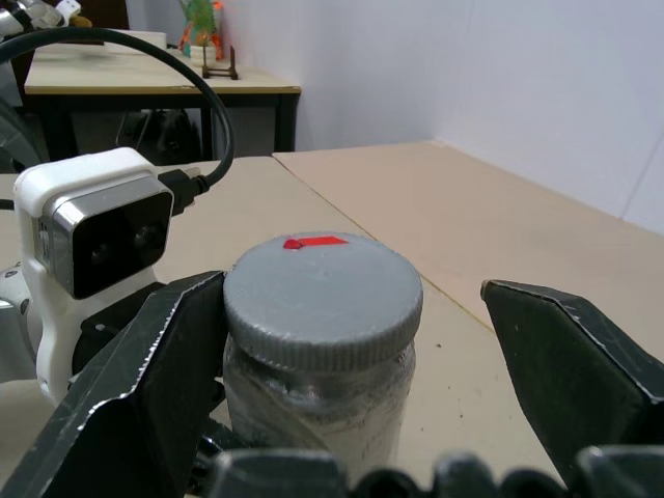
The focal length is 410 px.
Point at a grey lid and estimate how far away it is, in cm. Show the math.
Position in the image: (323, 288)
Endpoints: (224, 301), (421, 301)
Apparent size = 421 - 224 = 197 px
Actual size ≈ 4.3 cm
Depth = focal length * actual size / apparent size = 410 * 4.3 / 197 = 8.9 cm
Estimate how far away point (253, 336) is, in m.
0.08
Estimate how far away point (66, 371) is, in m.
0.16
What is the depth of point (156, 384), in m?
0.06
